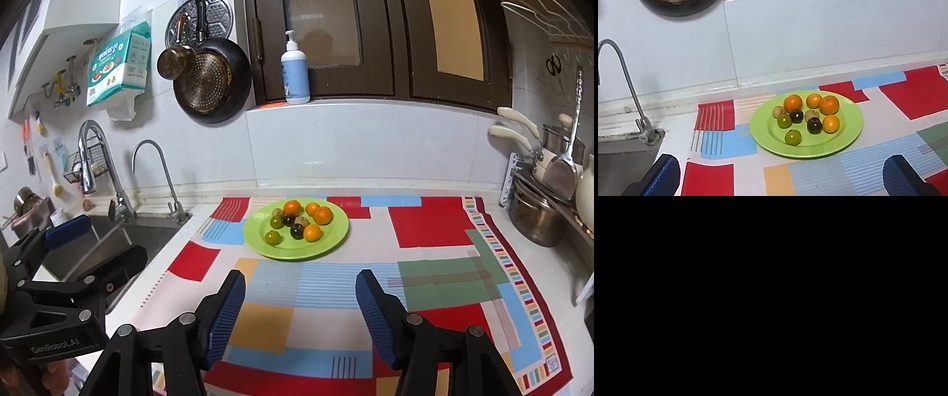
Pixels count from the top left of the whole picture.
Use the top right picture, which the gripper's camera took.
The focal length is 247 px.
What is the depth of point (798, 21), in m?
0.533
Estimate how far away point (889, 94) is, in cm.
54.8
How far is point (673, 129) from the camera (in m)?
0.515
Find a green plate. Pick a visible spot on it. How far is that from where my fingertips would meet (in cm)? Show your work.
Where the fingertips would meet: at (780, 150), depth ~ 13.1 cm
Green plate: at (844, 135), depth ~ 42.4 cm
Ahead = object depth - fingertip depth = 42.4 - 13.1 = 29.3 cm
Right of the fingertips ~ 11.3 cm
Down from the fingertips ~ 5.3 cm
Distance = sqrt(ahead**2 + right**2 + down**2) = sqrt(29.3**2 + 11.3**2 + 5.3**2) = 31.8 cm
